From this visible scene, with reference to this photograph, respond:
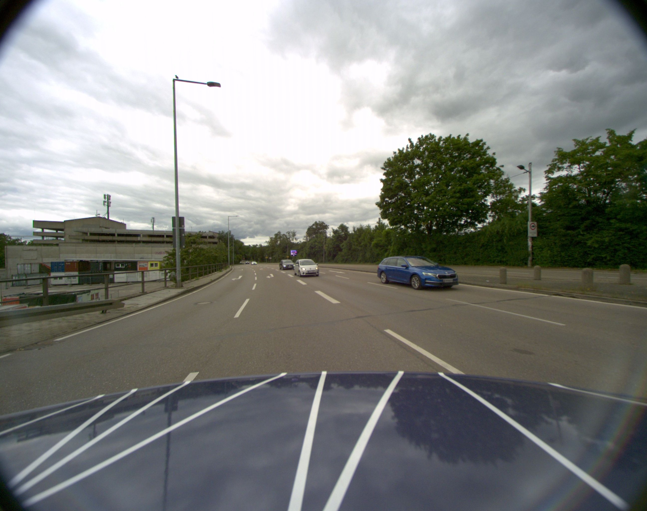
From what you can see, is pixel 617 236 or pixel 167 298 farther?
pixel 617 236

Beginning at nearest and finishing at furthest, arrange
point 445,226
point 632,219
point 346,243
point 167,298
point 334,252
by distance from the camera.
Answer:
point 167,298 → point 632,219 → point 445,226 → point 346,243 → point 334,252

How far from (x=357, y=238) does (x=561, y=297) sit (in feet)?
128

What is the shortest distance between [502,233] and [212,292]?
23135mm

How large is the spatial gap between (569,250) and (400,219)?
46.3 feet

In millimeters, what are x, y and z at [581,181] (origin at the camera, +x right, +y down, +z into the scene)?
(17804, -5326, 15739)

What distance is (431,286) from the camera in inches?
366

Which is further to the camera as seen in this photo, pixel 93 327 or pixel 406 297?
pixel 406 297

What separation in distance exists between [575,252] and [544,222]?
148 inches

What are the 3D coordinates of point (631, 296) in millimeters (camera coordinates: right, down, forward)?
(9023, 1116, 6682)

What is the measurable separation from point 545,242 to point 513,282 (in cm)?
1068

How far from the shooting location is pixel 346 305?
7.52 meters

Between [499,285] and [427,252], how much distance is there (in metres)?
20.4

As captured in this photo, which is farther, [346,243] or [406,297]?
[346,243]

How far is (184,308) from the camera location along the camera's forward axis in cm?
833

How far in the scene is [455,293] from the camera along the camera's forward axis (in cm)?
925

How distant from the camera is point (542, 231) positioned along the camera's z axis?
60.5 ft

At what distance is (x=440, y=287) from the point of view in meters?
9.44

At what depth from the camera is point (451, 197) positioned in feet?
73.5

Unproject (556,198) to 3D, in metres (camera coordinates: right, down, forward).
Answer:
(18.55, -4.76, 18.24)

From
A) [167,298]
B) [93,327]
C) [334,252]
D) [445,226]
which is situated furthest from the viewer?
[334,252]

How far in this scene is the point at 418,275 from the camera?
30.9 ft

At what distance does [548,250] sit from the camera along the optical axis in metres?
17.6
